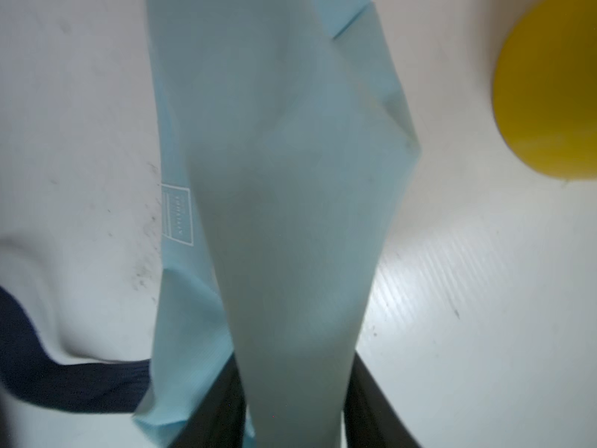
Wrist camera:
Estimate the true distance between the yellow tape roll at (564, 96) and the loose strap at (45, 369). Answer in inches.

around 11.1 inches

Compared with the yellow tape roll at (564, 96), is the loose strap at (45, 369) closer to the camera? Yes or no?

no

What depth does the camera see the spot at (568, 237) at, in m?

around 0.146 metres

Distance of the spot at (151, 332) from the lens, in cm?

around 14.3 centimetres

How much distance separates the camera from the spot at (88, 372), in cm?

around 14.4 centimetres

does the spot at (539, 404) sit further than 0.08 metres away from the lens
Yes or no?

yes

